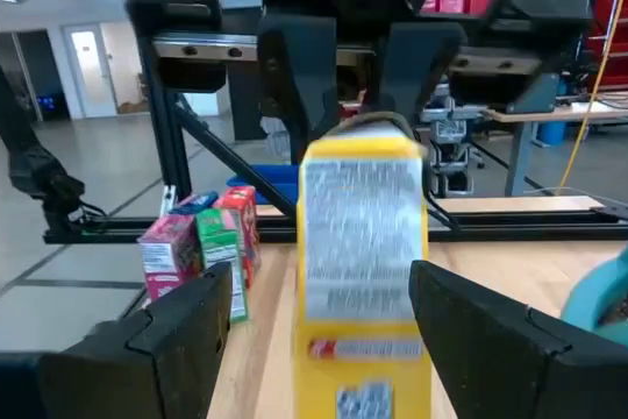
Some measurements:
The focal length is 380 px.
Measure how far the small green box at <215, 221> is from the gripper's fingertips. [inches] No need to be exact.

13 inches

Is the yellow box at <363, 364> positioned to the left or right of the gripper in this frame?

right

In the image seen by the wrist camera, must the arm shift upward or downward to aim at the yellow box at <363, 364>?

down

